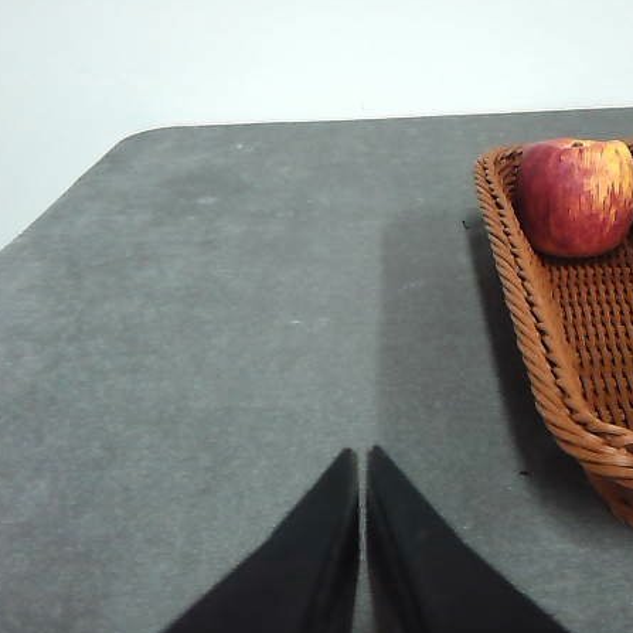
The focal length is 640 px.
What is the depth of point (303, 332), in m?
0.364
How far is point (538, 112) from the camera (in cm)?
70.0
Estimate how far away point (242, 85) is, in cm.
68.9
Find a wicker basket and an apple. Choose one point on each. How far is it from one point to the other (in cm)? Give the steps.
Wicker basket: at (599, 322), depth ≈ 34.1 cm
Apple: at (574, 197), depth ≈ 36.2 cm
Difference across the image ≈ 7.0 cm
Depth difference = 36.2 - 34.1 = 2.1 cm
Total distance = √(difference across the image² + depth difference²) = √(7.0² + 2.1²) = 7.3 cm
